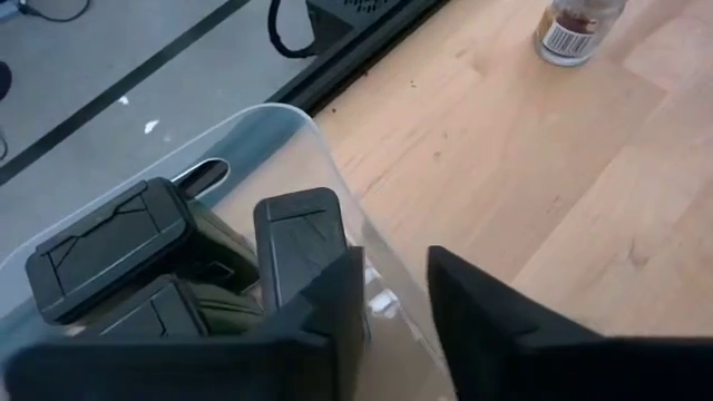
The surface at (567, 287) or the upright black spice box at (299, 240), farther from camera?
1: the surface at (567, 287) 2: the upright black spice box at (299, 240)
1
Which object, the surface at (495, 100) or the surface at (85, 169), has more distance to the camera?
1: the surface at (85, 169) 2: the surface at (495, 100)
1
Looking at this photo, is the surface at (106, 98) or the surface at (660, 189) farther from where the picture was taken?
1: the surface at (106, 98) 2: the surface at (660, 189)
1
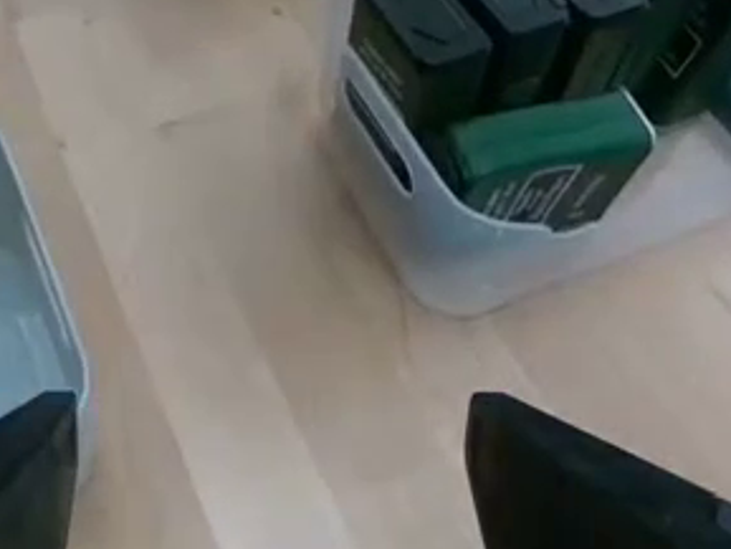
The green-faced box at (545, 163) or the surface at (722, 289), farther from camera?
1: the surface at (722, 289) 2: the green-faced box at (545, 163)
1
Which object, the surface at (600, 357) or the surface at (405, 530), has more distance to the camera?
1: the surface at (405, 530) 2: the surface at (600, 357)
2
Looking at this photo, is the surface at (593, 530) or the surface at (613, 191) farther from where the picture was taken?
1: the surface at (613, 191) 2: the surface at (593, 530)
1
